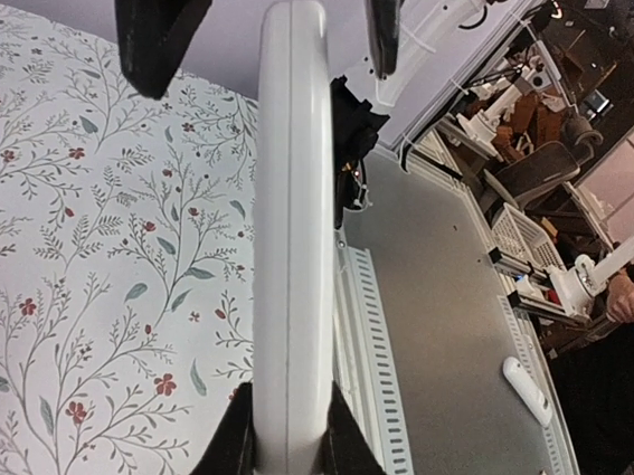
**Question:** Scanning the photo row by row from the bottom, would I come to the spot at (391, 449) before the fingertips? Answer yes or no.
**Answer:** Yes.

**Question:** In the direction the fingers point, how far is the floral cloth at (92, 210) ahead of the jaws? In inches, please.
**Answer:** About 9.2 in.

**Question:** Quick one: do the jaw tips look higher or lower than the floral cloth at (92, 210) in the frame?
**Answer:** The jaw tips are lower in the frame.

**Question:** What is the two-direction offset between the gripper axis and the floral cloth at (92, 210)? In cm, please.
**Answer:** Go 18.4 cm left and 5.9 cm down.

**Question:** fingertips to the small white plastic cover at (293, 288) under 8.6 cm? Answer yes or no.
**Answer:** yes

